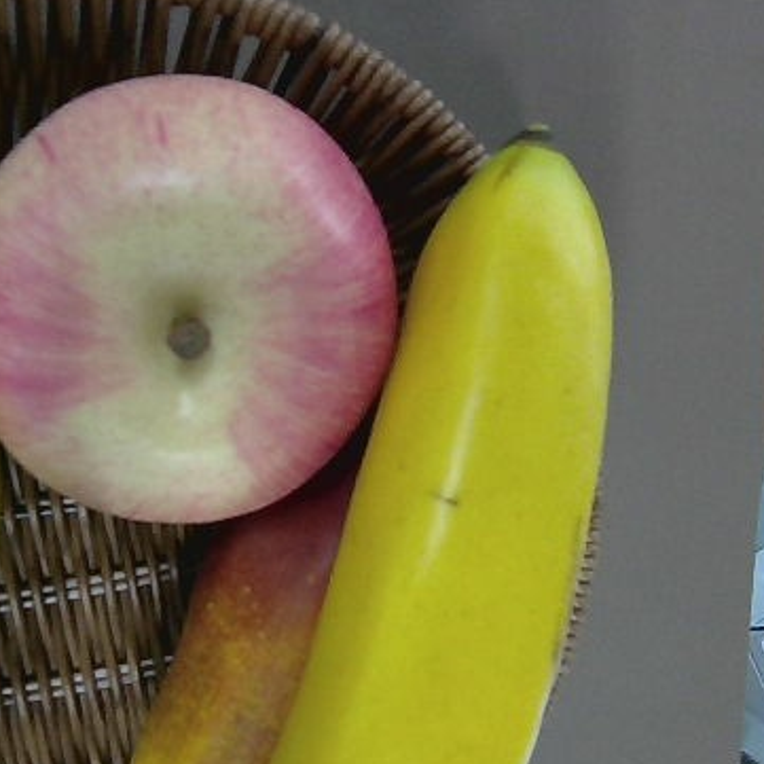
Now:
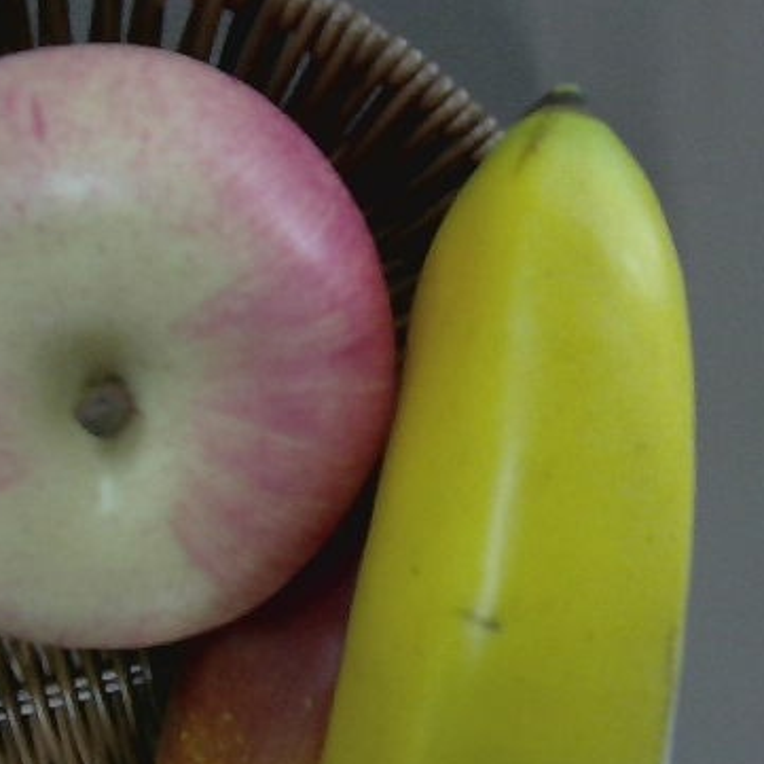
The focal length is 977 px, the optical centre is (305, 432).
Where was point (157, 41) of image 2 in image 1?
[232, 69]
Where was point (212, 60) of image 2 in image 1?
[270, 86]
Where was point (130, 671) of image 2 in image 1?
[159, 569]
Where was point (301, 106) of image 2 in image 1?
[336, 126]
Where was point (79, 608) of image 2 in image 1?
[157, 485]
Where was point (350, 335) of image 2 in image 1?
[366, 298]
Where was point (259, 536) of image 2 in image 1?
[291, 441]
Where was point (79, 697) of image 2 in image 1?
[116, 587]
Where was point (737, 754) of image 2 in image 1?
[650, 676]
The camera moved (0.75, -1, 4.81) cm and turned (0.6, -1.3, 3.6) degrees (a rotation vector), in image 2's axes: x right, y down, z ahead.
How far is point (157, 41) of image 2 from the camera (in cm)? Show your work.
In image 1: (232, 69)
Lens distortion: small
With the camera's turn undone = (232, 69) rotated by (-0.6, 1.3, -3.6) degrees = (232, 86)
Disparity in x = 232 − 157 = 75 px
Pixels from centre = 232 − 305 = -73 px
Depth = (focal length × move right − pixels from centre × move ahead) / disparity = (977 × 0.75 − (-73) × 4.81) / 75 = (732.75 − (-351.13)) / 75 = 1083.88 / 75 = 14.5 cm
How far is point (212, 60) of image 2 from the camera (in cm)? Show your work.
In image 1: (270, 86)
Lens distortion: small
With the camera's turn undone = (270, 86) rotated by (-0.6, 1.3, -3.6) degrees = (271, 100)
Disparity in x = 271 − 212 = 59 px
Pixels from centre = 271 − 305 = -34 px
Depth = (focal length × move right − pixels from centre × move ahead) / disparity = (977 × 0.75 − (-34) × 4.81) / 59 = (732.75 − (-163.54)) / 59 = 896.29 / 59 = 15.2 cm
